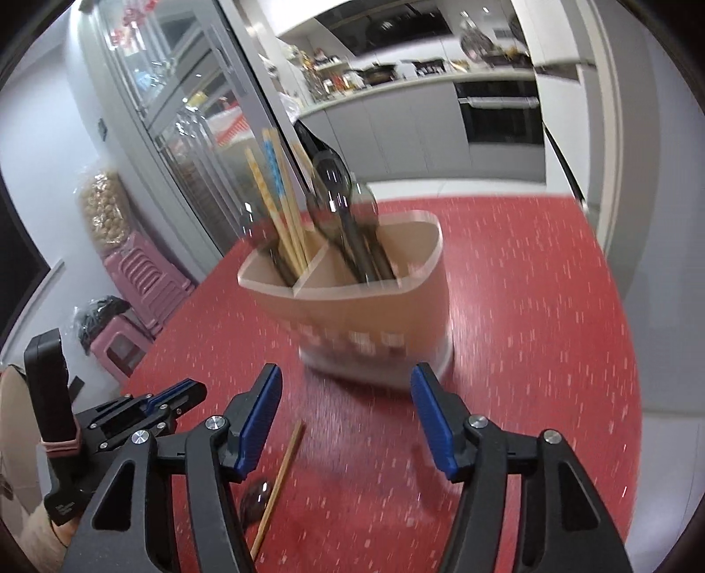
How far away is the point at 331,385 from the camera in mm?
264

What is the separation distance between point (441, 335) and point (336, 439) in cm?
12.9

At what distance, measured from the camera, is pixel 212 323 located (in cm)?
42.5

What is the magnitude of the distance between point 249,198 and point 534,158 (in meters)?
1.688

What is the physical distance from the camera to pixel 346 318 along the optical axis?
6.92 inches

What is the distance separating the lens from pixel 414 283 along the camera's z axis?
14.0 cm

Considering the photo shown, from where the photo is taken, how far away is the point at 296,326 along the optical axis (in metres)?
0.221

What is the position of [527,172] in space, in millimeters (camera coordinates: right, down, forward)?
(1202, -852, 1339)

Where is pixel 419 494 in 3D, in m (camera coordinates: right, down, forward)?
(0.056, 0.146, 0.162)

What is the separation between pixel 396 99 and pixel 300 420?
6.391 ft

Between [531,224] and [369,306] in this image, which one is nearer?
[369,306]

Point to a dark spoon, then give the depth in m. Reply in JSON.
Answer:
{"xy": [256, 505], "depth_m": 0.186}

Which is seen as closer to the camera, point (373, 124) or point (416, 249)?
point (416, 249)

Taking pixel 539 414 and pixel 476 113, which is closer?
pixel 539 414

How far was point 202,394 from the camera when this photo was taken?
20.1cm

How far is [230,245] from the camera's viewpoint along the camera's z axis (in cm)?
112.9

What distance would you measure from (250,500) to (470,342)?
25.9cm

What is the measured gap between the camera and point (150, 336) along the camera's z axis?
1267 mm
